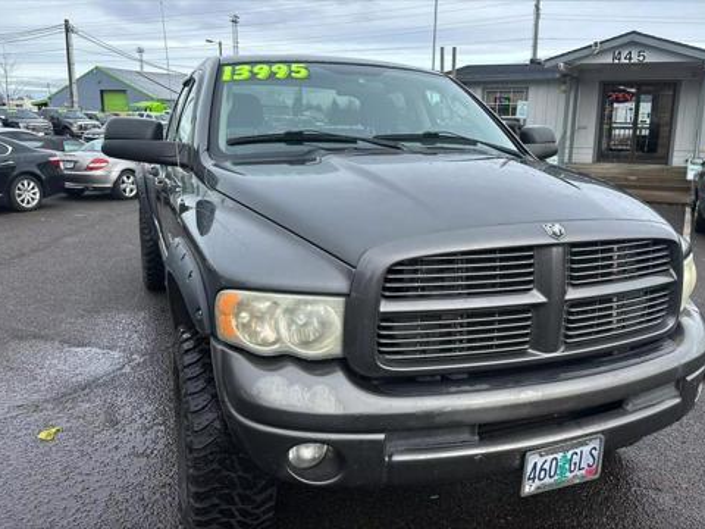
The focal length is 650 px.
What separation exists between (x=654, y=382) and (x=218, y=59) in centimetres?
269

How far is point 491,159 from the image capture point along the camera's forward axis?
287 cm

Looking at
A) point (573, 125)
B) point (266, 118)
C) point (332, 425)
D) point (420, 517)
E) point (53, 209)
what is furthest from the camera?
point (573, 125)

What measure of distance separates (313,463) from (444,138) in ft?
6.23

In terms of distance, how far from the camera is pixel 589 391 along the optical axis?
2.01 metres

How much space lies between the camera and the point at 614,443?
2108mm

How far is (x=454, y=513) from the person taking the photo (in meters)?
2.72

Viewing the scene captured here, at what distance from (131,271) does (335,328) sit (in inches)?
231

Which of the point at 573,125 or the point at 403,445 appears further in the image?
the point at 573,125

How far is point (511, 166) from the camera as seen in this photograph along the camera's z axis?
2720mm

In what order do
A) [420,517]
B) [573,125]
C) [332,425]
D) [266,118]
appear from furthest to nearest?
[573,125], [266,118], [420,517], [332,425]

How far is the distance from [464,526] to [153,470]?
1.45 meters

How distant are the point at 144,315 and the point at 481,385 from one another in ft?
13.8

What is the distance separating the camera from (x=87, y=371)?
4.38 meters

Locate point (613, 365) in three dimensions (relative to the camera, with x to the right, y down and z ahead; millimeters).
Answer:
(876, 338, 2152)

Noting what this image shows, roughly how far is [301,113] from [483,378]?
1776mm

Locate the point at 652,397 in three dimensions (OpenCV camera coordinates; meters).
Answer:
(1.04, 0.46, 2.21)

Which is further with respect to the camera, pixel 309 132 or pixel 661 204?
pixel 661 204

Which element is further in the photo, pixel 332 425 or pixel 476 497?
pixel 476 497

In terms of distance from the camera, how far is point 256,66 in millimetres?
3451

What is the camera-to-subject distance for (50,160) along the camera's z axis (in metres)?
12.4

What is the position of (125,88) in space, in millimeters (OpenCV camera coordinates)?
(-22543, -17492, 66750)

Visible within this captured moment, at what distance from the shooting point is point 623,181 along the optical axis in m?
15.5
